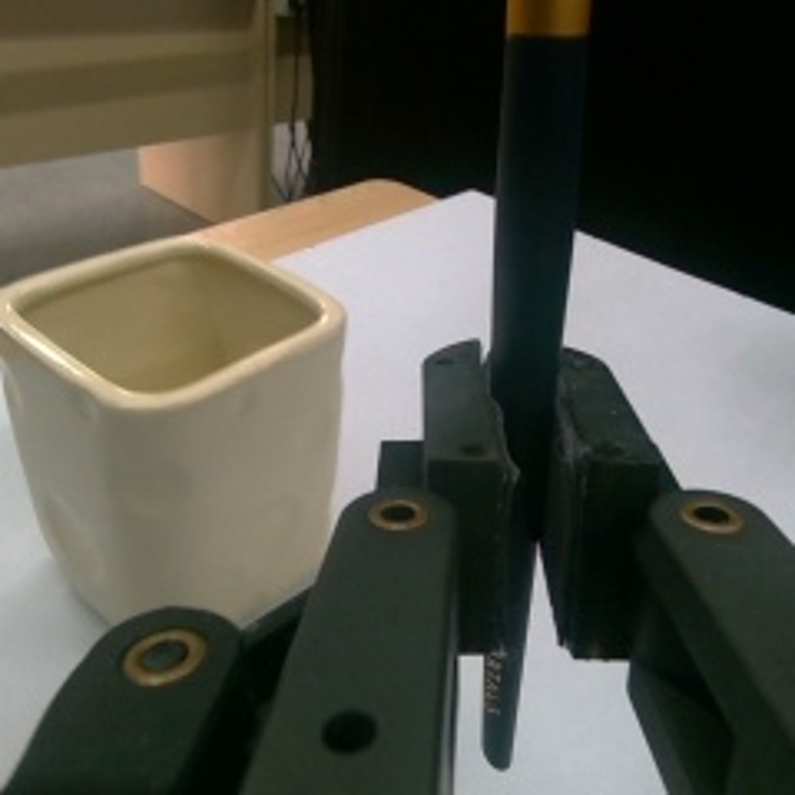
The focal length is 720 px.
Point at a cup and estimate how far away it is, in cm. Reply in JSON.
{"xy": [170, 346], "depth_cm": 25.8}
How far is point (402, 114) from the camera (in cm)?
136.5
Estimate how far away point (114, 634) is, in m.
0.06
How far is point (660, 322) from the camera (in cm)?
47.9
